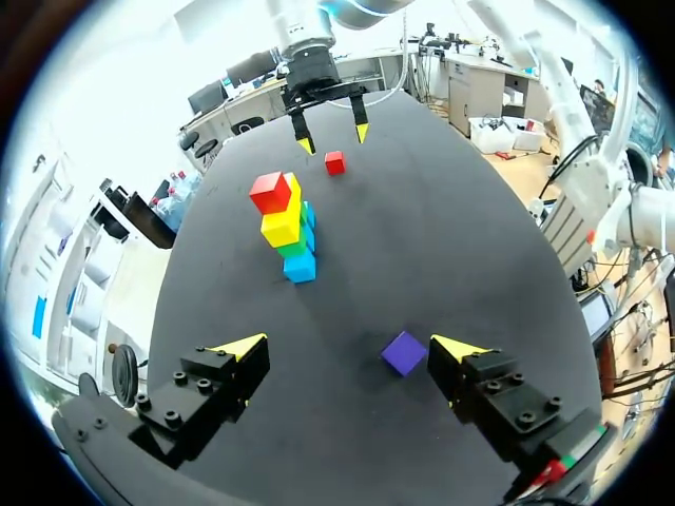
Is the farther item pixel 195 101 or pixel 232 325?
pixel 195 101

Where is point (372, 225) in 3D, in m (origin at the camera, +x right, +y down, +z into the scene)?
(0.034, -0.045, 0.299)

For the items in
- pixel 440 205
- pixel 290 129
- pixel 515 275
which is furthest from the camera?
pixel 290 129

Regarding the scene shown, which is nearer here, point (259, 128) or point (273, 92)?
point (259, 128)

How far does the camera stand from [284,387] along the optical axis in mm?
205

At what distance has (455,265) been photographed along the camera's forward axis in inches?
9.50

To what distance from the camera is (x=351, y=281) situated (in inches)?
10.21

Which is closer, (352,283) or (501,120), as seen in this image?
(352,283)

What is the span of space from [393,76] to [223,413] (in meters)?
3.12

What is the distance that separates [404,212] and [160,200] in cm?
220.8

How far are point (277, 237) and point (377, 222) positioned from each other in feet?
0.46

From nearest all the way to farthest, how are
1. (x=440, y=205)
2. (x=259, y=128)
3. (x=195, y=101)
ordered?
(x=440, y=205) → (x=259, y=128) → (x=195, y=101)

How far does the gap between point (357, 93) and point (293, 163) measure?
210mm

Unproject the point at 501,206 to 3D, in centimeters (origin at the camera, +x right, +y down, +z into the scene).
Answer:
(23.2, -7.8, 27.0)

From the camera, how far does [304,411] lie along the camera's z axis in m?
0.19

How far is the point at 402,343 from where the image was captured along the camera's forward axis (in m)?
0.18

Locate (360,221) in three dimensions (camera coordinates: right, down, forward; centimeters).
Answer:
(1.7, -5.0, 30.6)

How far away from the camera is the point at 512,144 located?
1.37 meters

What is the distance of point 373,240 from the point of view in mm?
285

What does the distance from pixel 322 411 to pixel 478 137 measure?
2.03 metres

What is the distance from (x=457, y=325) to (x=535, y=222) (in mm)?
210

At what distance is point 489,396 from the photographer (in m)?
0.05

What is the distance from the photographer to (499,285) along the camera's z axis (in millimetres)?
213
